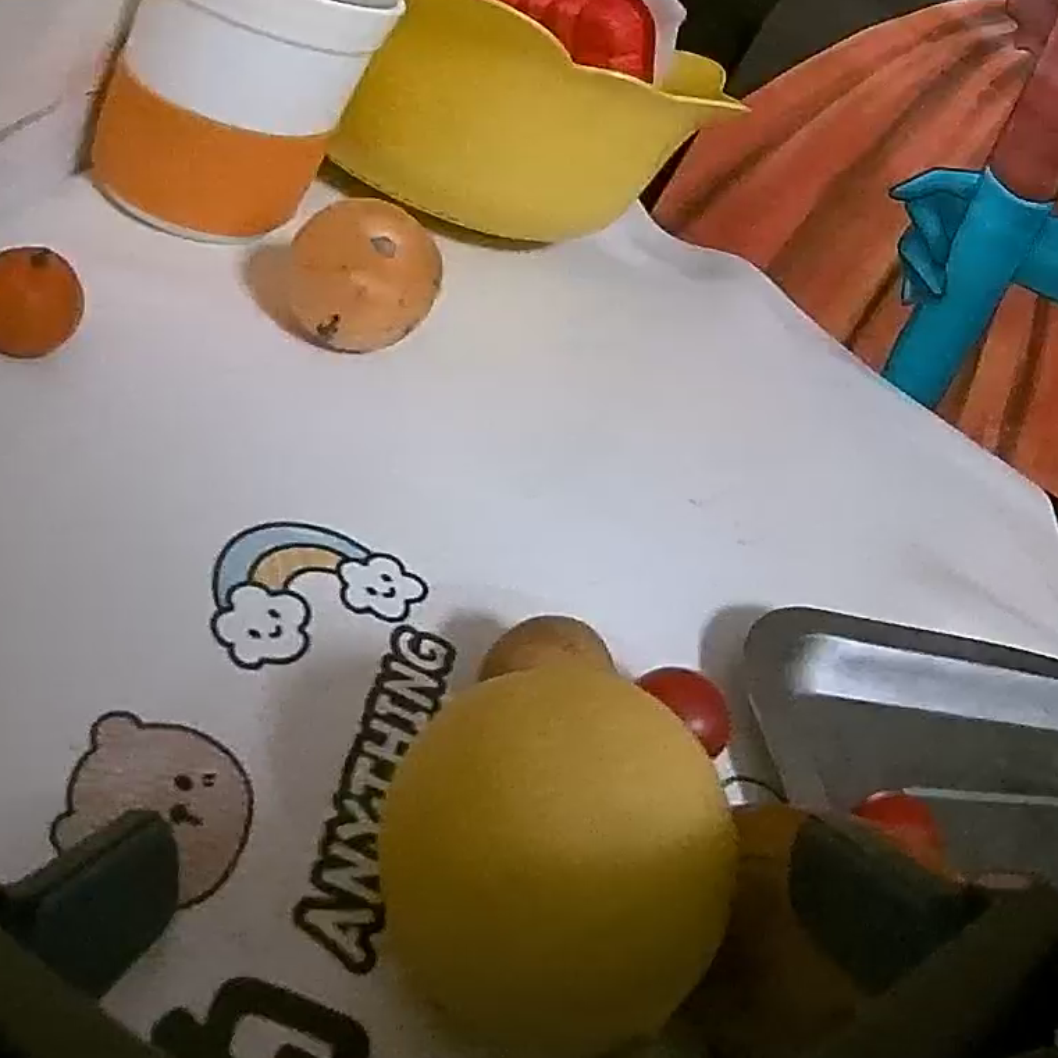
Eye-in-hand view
- If something were placed exactly halfway between the round yellow lemon and the orange-and-white jar, would it appear to the right of the round yellow lemon?
(A) yes
(B) no
- (B)
- Is it false that the round yellow lemon is smaller than the small orange located at (24, 302) in real life?
(A) yes
(B) no
- (A)
- Does the small orange located at (24, 302) fail to be farther from the lens than the round yellow lemon?
(A) no
(B) yes
- (A)
- If the orange-and-white jar is dragged toward the round yellow lemon, which side of the orange-and-white jar leads, right or left?
(A) left
(B) right
- (B)
- If the image is revealed gradually from the bottom up, which of the small orange located at (24, 302) or the orange-and-white jar appears first?
(A) the small orange
(B) the orange-and-white jar
- (A)
- Two boxes are each made to snugly fit one item, the round yellow lemon or the small orange located at (24, 302). Which box is made for the round yellow lemon, the bigger box or the smaller box?
(A) the bigger box
(B) the smaller box
- (A)
